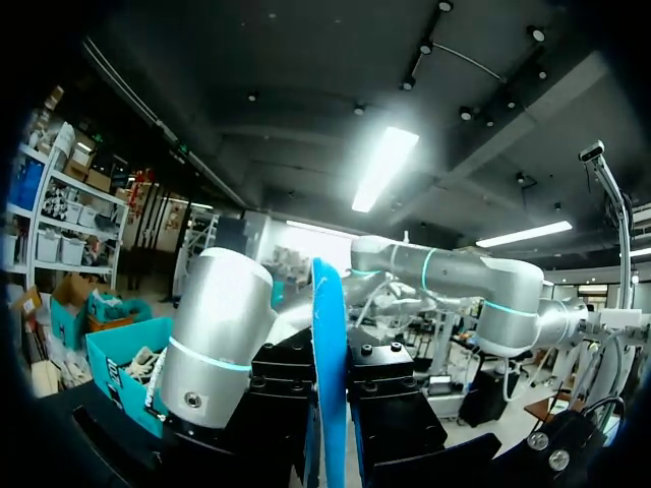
Relative to the camera, is point <350, 138> nearer than point <314, 231>?
(A) No
(B) Yes
Answer: B
How far from point <402, 120> is point <350, 138>?
(A) 153 cm
(B) 72 cm
(C) 689 cm
(D) 325 cm
Answer: B
Camera-to-point <311, 69> range?
(A) 82 cm
(B) 47 cm
(C) 145 cm
(D) 27 cm
Answer: C
